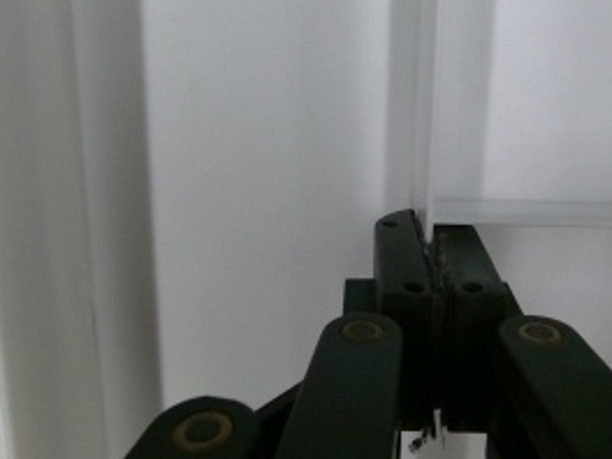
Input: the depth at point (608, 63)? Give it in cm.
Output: 12.9 centimetres
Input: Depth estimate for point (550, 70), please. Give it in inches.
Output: 5.2 inches
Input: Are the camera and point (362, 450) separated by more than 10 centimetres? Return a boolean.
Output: false
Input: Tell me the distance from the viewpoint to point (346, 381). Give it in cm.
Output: 6.2 centimetres
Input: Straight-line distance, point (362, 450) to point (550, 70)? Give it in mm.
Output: 122 millimetres
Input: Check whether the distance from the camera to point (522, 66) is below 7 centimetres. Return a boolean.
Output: false
